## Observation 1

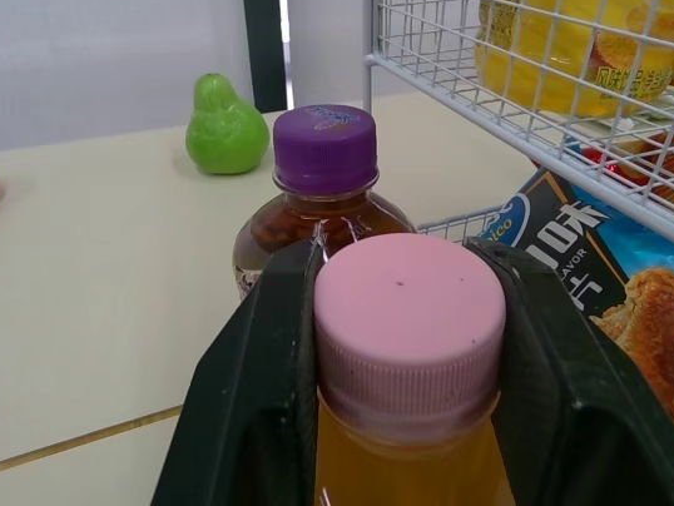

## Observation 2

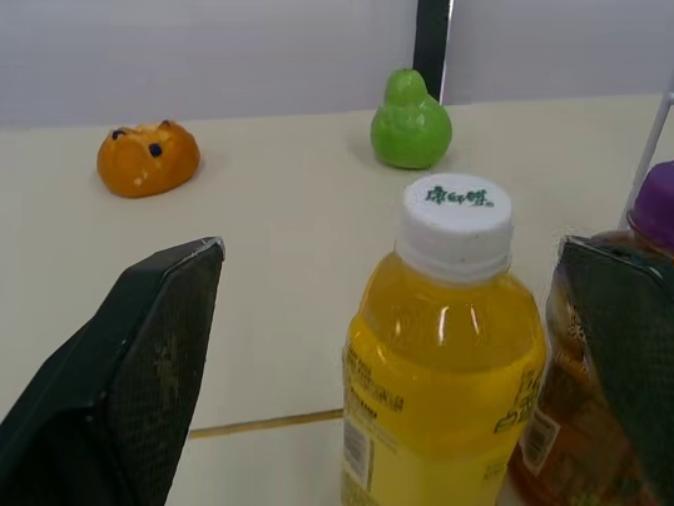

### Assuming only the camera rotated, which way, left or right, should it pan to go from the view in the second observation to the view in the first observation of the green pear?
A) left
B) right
B) right

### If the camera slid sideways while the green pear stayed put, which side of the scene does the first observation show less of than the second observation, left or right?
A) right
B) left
B) left

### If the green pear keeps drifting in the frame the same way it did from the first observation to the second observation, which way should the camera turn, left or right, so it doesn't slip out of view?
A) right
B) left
A) right

